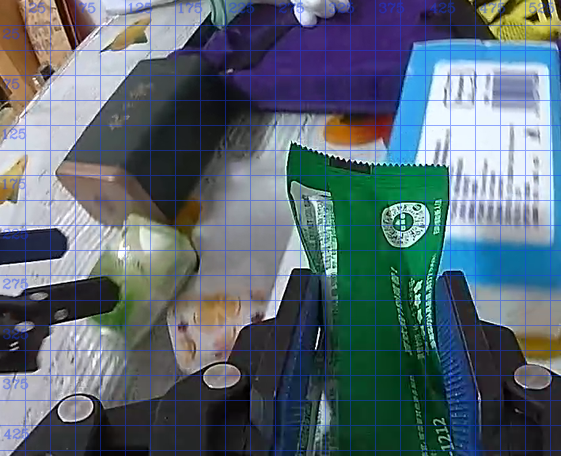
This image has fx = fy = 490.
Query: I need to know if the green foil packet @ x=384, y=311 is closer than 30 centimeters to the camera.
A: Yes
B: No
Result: A
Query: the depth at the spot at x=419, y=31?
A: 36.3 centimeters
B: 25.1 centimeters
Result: A
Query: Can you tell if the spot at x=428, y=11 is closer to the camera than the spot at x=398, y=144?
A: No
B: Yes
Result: A
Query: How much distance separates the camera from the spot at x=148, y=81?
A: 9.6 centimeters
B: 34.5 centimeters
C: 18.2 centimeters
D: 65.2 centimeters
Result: B
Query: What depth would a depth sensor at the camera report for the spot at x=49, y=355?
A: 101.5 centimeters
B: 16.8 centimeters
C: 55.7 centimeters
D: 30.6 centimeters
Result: D
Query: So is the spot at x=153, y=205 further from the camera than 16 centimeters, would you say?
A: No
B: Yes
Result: B
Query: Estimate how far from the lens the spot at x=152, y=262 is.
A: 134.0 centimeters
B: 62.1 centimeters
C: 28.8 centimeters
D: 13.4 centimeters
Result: C
